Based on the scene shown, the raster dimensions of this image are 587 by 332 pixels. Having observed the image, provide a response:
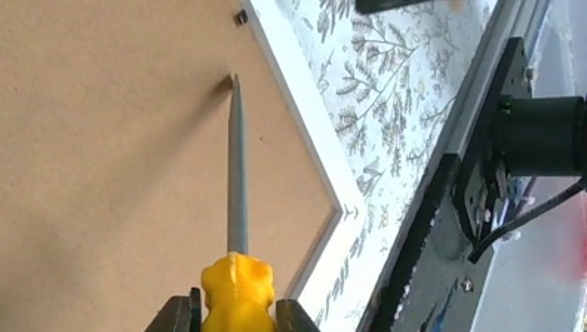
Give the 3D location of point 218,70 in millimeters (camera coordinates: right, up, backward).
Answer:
(-26, 32, -217)

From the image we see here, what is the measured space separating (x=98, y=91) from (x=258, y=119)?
75 millimetres

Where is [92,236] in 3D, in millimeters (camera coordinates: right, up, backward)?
(-55, -19, -171)

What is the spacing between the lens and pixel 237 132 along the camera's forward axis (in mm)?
190

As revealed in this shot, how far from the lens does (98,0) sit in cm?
17.5

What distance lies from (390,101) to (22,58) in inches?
10.31

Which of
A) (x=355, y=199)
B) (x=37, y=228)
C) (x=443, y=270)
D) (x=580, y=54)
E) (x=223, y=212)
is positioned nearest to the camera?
(x=37, y=228)

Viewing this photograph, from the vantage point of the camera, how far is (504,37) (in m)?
0.563

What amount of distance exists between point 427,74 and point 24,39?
0.318 m

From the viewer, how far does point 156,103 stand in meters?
0.193

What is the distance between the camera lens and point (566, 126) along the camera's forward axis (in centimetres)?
49.3

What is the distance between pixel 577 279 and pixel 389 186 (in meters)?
0.625

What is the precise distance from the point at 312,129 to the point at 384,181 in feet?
0.422

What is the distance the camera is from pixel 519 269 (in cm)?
63.5

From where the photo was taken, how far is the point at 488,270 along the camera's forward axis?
544 mm

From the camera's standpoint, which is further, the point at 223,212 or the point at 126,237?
the point at 223,212

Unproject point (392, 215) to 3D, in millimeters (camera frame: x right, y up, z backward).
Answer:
(59, -30, -387)

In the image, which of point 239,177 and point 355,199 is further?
point 355,199

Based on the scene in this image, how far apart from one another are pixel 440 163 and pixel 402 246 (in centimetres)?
7.7

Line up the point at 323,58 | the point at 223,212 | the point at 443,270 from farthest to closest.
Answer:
1. the point at 443,270
2. the point at 323,58
3. the point at 223,212

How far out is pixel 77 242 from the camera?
0.167 meters

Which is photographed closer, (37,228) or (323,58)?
(37,228)

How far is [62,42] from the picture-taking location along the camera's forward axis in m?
0.164
